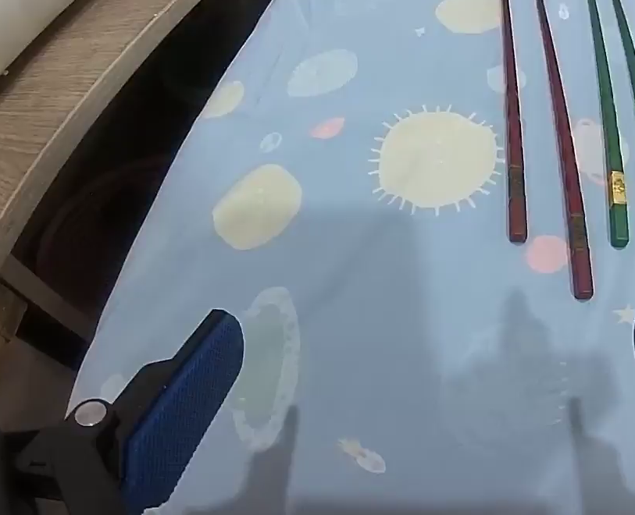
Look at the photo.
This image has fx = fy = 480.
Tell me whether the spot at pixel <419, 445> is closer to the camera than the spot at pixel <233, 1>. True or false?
True
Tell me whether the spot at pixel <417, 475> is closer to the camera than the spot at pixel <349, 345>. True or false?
True
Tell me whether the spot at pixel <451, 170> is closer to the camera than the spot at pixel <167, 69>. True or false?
True
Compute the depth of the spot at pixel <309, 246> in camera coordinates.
8.9 inches
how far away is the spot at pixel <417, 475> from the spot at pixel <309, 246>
4.5 inches
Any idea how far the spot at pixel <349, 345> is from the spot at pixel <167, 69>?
25.5 inches
